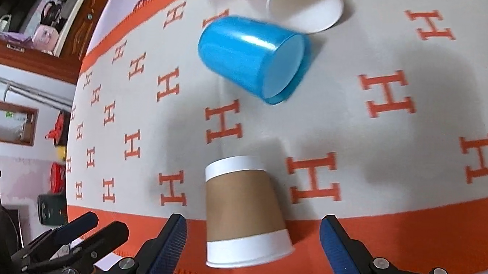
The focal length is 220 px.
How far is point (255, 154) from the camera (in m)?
0.229
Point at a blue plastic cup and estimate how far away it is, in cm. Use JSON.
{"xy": [266, 59], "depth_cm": 16.4}
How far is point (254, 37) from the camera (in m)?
0.170
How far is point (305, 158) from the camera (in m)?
0.207
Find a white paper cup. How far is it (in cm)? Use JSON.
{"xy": [246, 225], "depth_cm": 16.2}
